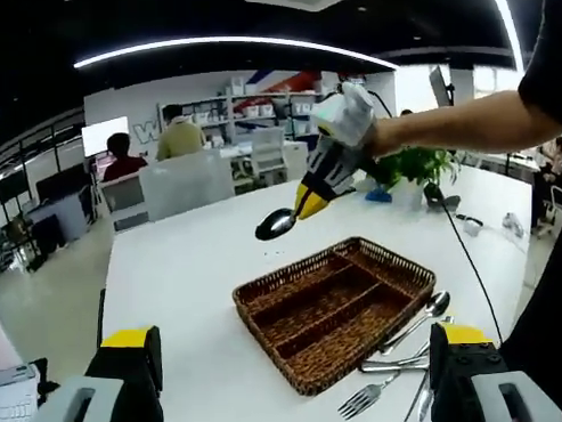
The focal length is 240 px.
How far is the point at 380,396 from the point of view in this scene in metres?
0.24

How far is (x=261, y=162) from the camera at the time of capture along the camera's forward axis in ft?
9.90

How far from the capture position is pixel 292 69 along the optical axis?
4762 mm

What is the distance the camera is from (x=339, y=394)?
26.2 cm

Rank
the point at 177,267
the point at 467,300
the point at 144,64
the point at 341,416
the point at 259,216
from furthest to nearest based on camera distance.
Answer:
the point at 144,64, the point at 259,216, the point at 177,267, the point at 467,300, the point at 341,416

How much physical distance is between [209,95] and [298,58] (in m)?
2.10

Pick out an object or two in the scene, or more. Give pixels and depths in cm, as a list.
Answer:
- potted plant (413, 163): 74.7 cm
- metal spoon (276, 224): 34.5 cm
- brown wicker tray (293, 266): 51.5 cm

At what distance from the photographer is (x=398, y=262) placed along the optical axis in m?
0.49

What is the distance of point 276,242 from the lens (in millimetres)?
700

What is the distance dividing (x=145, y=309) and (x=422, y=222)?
85.8cm

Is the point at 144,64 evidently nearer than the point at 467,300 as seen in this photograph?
No

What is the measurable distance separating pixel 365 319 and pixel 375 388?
0.473 ft

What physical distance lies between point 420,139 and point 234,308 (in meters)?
0.45

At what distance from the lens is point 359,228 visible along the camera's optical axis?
2.413 ft

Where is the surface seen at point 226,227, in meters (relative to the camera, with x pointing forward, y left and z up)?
(0.817, 0.189, -0.056)

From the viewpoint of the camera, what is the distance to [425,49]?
331.8 cm

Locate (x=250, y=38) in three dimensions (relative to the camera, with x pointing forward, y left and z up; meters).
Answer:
(3.383, 0.549, 3.027)

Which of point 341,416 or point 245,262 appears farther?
point 245,262
